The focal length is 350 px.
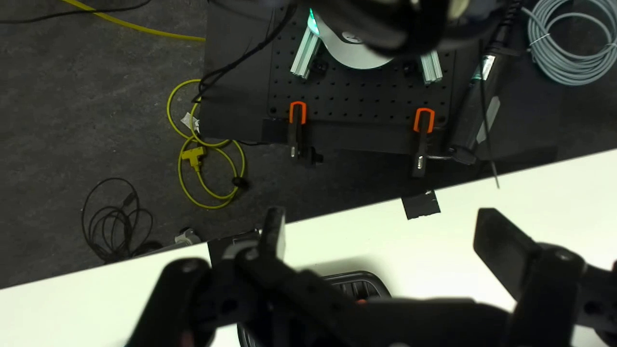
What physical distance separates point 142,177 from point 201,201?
32.9 cm

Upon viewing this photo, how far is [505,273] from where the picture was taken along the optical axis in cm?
13.5

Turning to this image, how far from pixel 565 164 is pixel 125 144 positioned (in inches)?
67.92

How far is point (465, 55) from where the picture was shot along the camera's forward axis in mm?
517

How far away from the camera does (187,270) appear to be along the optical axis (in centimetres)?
10.5

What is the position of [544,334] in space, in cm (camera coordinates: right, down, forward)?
(4.9, 3.3, 7.3)

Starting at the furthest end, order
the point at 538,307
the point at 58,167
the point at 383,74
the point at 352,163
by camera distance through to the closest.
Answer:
the point at 58,167
the point at 352,163
the point at 383,74
the point at 538,307

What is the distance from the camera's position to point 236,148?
1.53m

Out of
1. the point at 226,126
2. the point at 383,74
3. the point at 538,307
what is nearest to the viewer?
the point at 538,307

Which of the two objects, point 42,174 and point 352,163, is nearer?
point 352,163

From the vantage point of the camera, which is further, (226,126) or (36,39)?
(36,39)

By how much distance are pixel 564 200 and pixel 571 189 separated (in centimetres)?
1.7

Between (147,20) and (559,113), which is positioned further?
(147,20)

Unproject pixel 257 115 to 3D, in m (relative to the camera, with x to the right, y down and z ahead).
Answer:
(-0.092, -0.104, 0.624)

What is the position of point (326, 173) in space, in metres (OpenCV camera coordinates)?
(0.069, -0.005, 1.432)

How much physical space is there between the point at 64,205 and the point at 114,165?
1.208 feet

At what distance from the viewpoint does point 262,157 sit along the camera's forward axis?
149.8 cm

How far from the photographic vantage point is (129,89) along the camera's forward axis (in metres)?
1.68

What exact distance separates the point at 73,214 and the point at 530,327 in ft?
6.92

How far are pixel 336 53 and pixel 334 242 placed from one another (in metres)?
0.29

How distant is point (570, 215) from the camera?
0.49 m

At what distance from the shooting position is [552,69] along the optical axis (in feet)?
1.60

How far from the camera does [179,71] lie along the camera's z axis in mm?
1607
